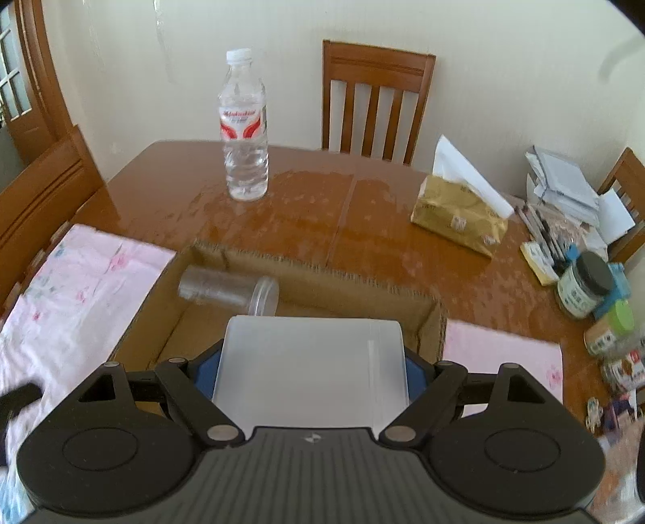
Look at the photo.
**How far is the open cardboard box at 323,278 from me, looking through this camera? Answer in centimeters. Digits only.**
26.4

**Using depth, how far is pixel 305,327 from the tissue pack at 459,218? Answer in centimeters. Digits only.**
31.9

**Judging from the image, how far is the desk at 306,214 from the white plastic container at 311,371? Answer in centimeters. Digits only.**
32.9

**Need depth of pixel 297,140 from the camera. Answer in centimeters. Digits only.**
119.2

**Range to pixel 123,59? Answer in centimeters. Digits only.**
95.7

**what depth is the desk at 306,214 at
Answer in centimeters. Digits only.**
41.8

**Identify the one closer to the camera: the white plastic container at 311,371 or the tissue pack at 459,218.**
white plastic container

